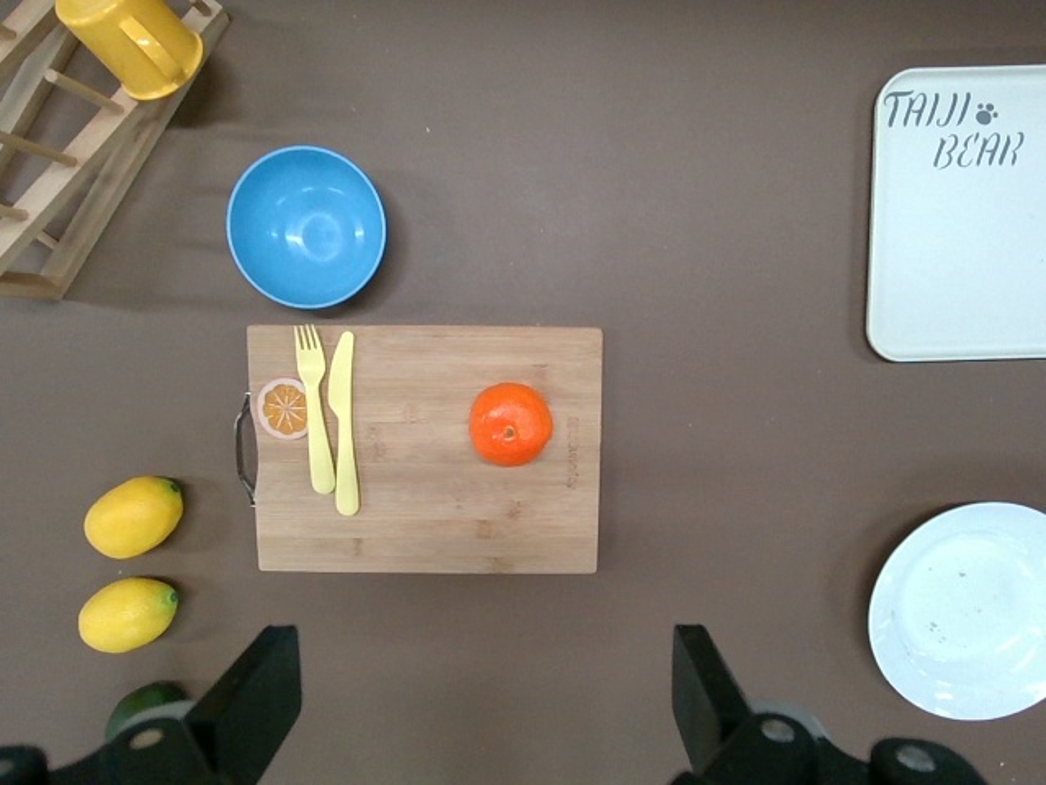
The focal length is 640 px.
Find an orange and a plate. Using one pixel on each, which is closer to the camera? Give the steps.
Orange: at (510, 417), depth ≈ 54.1 cm
Plate: at (956, 614), depth ≈ 63.4 cm
Depths: 54.1 < 63.4
Answer: orange
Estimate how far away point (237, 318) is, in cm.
59.5
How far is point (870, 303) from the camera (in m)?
0.597
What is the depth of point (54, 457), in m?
0.608
